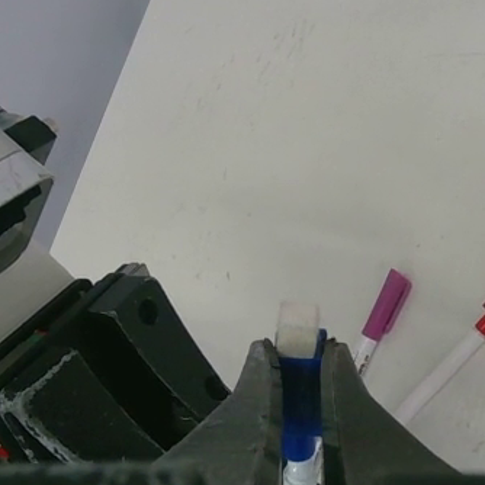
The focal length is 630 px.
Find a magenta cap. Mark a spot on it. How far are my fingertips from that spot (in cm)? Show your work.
Where the fingertips would meet: at (307, 358), depth ≈ 14.9 cm
Magenta cap: at (394, 292), depth ≈ 35.9 cm
Forward = object depth - fingertip depth = 35.9 - 14.9 = 21.0 cm
Right of the fingertips ≈ 4.8 cm
Down from the fingertips ≈ -1.2 cm
Straight-line distance = √(forward² + right² + down²) = √(21.0² + 4.8² + (-1.2)²) = 21.6 cm
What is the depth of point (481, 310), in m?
0.33
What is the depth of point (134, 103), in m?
0.65
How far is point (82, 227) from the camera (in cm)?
64.1
